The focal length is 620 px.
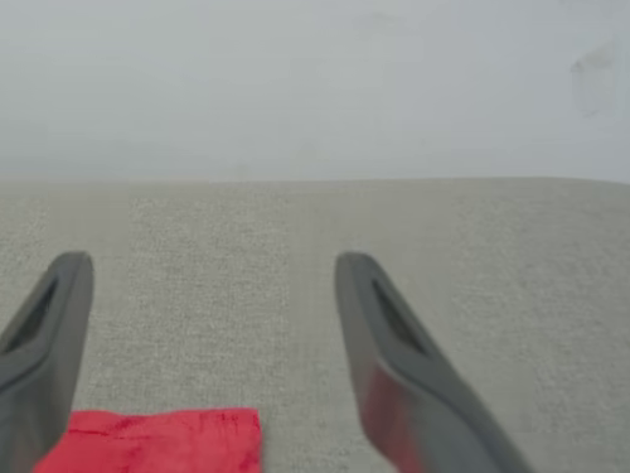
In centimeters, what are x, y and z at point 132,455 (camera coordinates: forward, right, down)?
(26.2, -7.9, 9.6)

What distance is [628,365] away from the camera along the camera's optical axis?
0.337 metres

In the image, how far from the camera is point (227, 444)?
26.7cm

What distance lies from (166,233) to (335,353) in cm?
15.8

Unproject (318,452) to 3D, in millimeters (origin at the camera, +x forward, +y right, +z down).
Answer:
(276, 1, 95)

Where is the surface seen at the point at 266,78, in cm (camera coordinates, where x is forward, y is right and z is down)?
(64.1, -5.1, -16.4)

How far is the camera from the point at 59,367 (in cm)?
7.8

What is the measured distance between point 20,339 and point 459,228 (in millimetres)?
381

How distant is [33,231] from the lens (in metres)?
0.418

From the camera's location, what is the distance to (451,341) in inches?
13.34

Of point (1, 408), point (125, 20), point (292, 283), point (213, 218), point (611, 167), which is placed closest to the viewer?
point (1, 408)

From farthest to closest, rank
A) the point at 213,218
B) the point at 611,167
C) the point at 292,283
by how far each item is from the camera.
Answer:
the point at 611,167
the point at 213,218
the point at 292,283

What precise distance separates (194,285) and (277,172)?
1.156 feet

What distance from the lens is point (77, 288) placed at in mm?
92

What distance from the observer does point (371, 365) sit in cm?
8.6

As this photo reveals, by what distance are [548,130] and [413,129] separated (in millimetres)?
139

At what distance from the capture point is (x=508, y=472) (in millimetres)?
70

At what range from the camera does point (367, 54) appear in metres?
0.636

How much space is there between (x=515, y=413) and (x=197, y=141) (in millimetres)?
471

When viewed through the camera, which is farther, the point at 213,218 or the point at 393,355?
the point at 213,218

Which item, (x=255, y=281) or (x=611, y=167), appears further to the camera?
(x=611, y=167)

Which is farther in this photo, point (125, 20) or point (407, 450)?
point (125, 20)
